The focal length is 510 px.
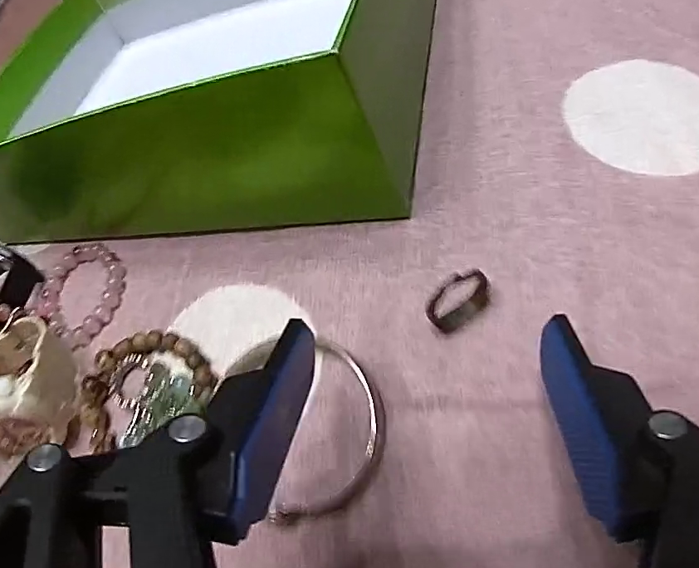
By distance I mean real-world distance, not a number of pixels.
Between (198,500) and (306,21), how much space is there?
286mm

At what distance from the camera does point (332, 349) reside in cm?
16.7

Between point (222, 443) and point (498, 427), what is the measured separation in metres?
0.083

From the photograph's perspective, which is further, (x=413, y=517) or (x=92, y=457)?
(x=413, y=517)

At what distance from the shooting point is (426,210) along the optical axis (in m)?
0.183

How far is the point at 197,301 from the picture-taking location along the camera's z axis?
0.655ft

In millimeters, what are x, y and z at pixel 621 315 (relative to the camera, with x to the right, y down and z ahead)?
(80, 12, 138)

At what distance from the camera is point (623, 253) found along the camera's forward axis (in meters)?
0.147

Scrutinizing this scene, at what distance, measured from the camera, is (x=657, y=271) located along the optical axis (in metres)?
0.139

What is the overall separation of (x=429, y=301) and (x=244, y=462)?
0.097 meters

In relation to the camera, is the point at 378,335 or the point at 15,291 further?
the point at 15,291

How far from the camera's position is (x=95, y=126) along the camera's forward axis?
16.3 cm

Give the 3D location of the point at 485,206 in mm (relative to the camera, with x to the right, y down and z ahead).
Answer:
(48, -27, 175)

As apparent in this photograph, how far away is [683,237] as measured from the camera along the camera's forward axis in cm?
14.0

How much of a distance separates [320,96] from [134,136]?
0.074 m

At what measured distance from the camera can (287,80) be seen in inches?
5.24

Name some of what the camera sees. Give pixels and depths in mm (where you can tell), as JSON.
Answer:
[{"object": "small dark ring", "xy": [457, 299]}, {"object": "silver bangle", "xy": [352, 431]}, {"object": "green box", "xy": [186, 149], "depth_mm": 167}]

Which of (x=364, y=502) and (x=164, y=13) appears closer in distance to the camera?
(x=364, y=502)
